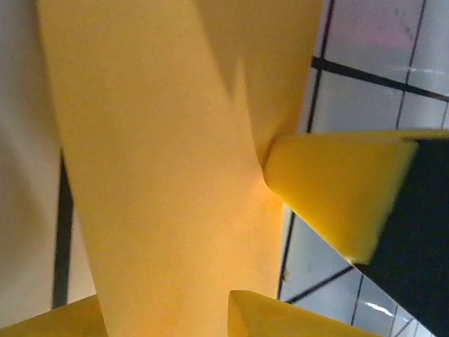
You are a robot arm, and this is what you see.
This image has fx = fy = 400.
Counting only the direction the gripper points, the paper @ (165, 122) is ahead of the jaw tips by 0.023 meters.
